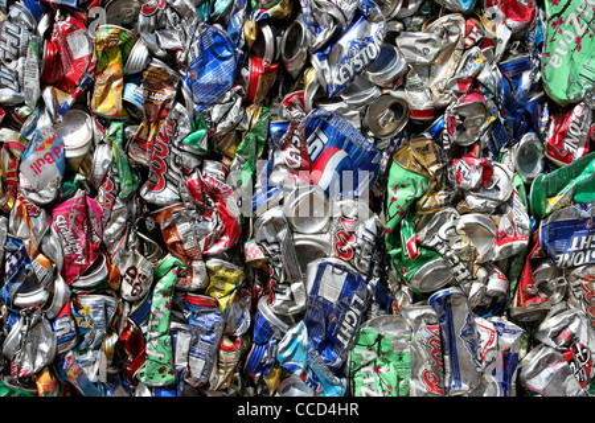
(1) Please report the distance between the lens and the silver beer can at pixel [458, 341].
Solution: About 41 inches.
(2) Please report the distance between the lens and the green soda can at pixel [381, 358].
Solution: About 41 inches.
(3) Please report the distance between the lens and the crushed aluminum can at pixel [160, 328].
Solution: About 40 inches.
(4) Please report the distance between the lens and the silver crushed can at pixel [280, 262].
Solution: About 40 inches.
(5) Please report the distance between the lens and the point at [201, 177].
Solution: About 40 inches.
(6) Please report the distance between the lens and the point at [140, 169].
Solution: About 41 inches.
